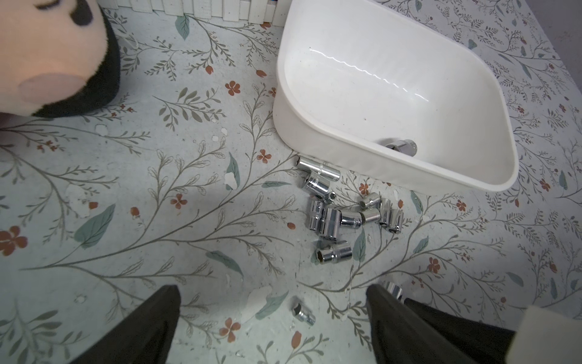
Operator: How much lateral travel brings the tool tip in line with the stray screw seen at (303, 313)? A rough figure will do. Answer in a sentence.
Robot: Centering the tool tip on the stray screw seen at (303, 313) calls for a sideways translation of 2 centimetres right.
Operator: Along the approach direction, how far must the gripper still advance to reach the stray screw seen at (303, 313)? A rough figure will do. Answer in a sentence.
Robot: The forward offset of the stray screw seen at (303, 313) from the gripper's fingertips along the gripper's axis is 4 centimetres.
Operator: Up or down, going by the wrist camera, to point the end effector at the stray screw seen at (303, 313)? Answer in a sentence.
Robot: In the camera picture, the vertical way to aim at the stray screw seen at (303, 313) is down.
